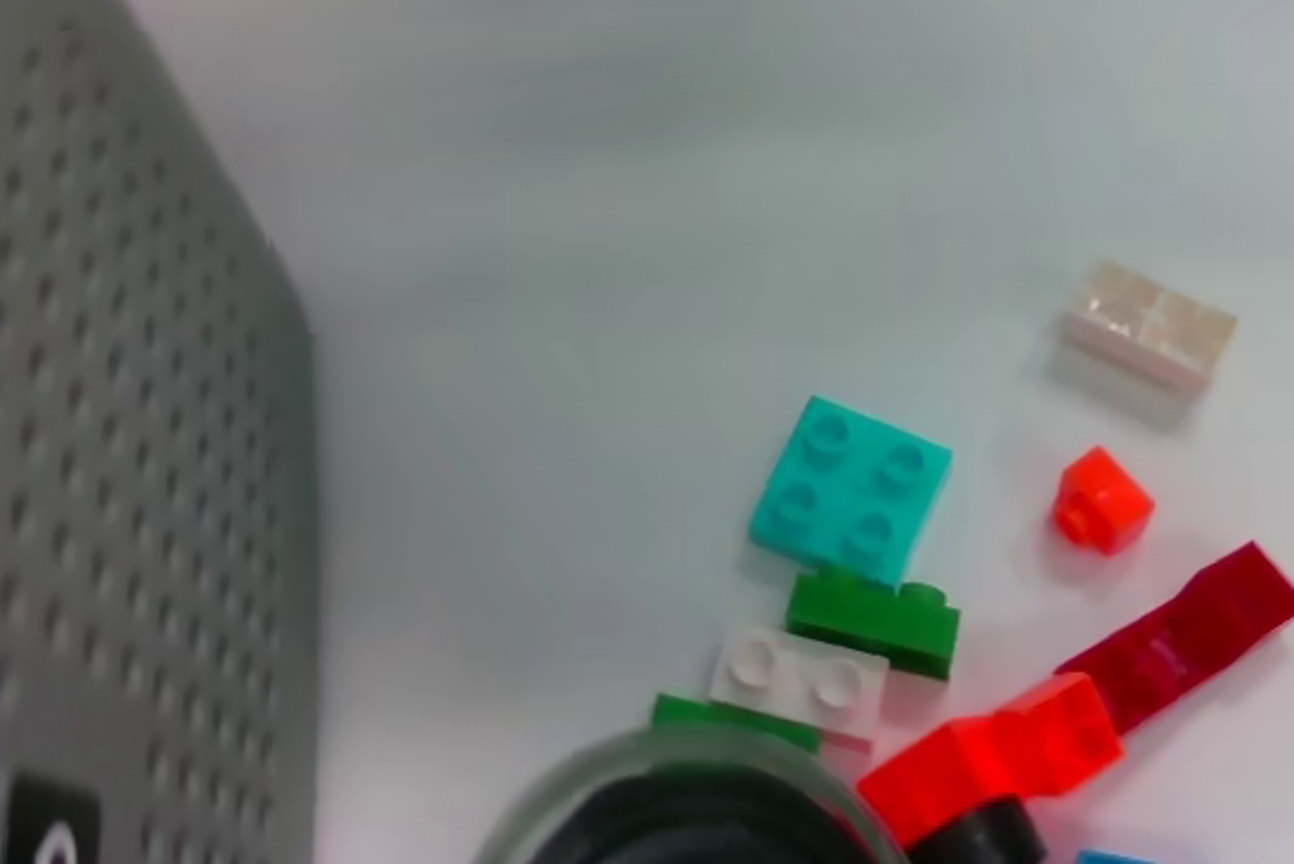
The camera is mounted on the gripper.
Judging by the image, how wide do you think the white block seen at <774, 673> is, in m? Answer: Looks like 0.014 m.
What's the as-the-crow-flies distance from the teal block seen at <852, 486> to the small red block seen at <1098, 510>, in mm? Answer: It comes to 46 mm.
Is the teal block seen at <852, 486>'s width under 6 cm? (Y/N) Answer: Y
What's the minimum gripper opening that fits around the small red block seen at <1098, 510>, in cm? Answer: My estimate is 1.8 cm.
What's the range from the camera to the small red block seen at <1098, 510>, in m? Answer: About 0.269 m.
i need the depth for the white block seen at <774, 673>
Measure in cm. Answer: I'd say 26.4 cm.
